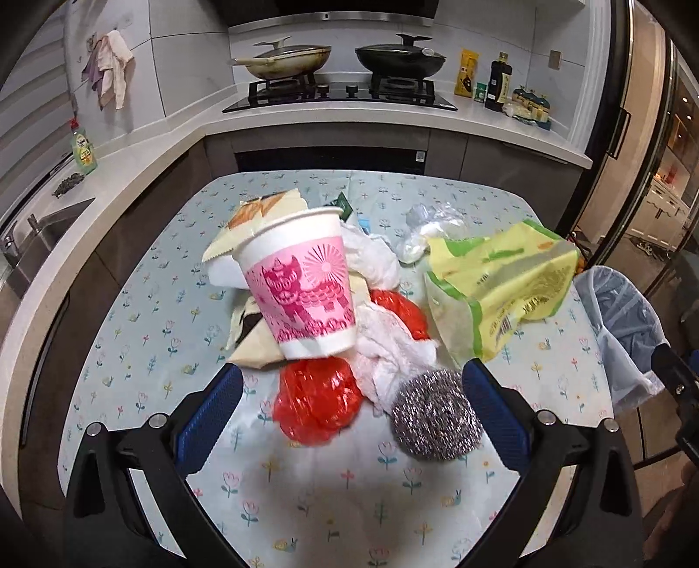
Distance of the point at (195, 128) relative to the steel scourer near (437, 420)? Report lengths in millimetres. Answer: 865 millimetres
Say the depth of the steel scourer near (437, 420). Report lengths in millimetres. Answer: 170 millimetres
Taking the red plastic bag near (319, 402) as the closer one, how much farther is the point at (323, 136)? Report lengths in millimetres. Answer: 509 millimetres
